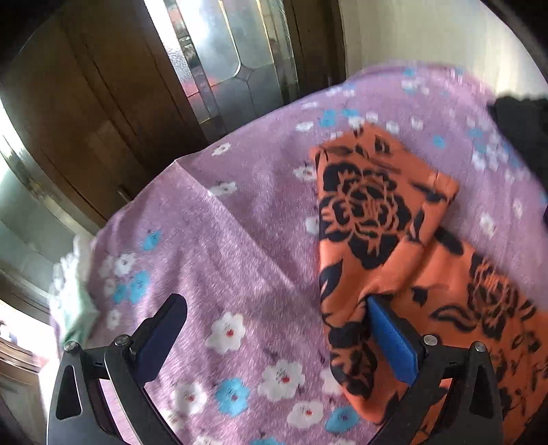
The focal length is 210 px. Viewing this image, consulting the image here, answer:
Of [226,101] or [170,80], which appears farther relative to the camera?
[226,101]

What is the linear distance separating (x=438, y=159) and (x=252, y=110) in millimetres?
588

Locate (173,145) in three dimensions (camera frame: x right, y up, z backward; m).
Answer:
(-0.284, 0.253, -0.510)

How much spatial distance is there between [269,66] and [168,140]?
37.0 cm

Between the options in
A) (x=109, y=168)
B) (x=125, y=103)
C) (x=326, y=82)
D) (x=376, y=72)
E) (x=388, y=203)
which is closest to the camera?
(x=388, y=203)

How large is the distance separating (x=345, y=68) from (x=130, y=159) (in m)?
0.81

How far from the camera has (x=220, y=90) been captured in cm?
47.2

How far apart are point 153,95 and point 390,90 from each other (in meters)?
0.52

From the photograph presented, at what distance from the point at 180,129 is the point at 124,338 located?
581 mm

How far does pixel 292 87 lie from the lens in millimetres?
569

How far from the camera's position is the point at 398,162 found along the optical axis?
12.7 centimetres

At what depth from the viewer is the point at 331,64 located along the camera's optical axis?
551 millimetres

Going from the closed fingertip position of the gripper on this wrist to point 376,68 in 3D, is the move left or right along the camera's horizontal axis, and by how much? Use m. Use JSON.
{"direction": "right", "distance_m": 0.153}

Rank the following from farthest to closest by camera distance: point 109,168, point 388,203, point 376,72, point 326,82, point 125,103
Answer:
point 326,82 → point 109,168 → point 125,103 → point 376,72 → point 388,203

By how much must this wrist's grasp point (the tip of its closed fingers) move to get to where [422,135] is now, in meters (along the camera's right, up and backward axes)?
(0.130, 0.121, -0.002)

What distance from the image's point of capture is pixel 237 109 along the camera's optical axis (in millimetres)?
541

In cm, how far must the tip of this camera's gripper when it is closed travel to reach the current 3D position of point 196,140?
56.2

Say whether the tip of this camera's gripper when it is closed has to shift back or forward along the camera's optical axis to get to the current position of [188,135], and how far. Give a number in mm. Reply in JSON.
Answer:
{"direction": "forward", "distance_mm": 386}

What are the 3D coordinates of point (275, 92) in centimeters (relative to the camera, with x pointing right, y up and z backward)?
(0.9, 45.0, -55.9)

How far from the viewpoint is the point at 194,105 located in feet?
1.53

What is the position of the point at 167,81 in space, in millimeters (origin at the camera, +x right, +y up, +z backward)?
(-266, 384, -374)

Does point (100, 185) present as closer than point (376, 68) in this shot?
No

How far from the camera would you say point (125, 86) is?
12.54 inches

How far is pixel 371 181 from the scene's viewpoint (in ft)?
0.41

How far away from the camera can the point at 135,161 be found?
0.47m

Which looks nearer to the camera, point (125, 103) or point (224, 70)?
point (125, 103)

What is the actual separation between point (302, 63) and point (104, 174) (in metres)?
0.69
